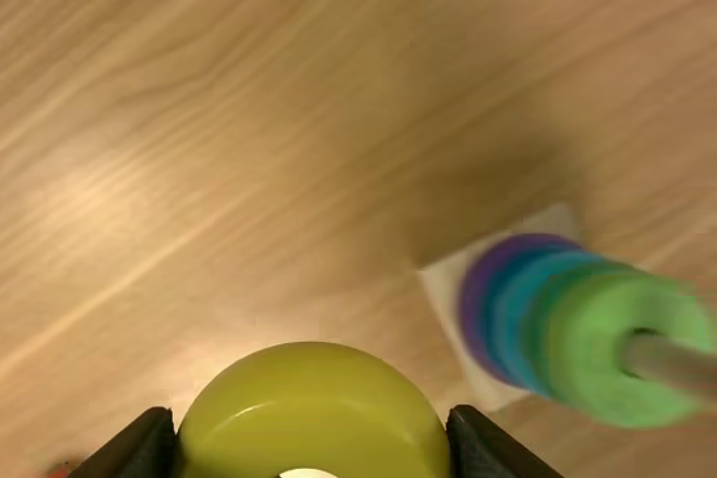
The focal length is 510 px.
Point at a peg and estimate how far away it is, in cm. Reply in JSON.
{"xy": [669, 364], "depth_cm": 15.0}
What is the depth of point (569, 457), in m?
0.286
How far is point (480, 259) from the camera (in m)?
0.256
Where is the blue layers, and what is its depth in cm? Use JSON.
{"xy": [510, 321], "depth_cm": 21.1}
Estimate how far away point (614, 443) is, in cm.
28.4
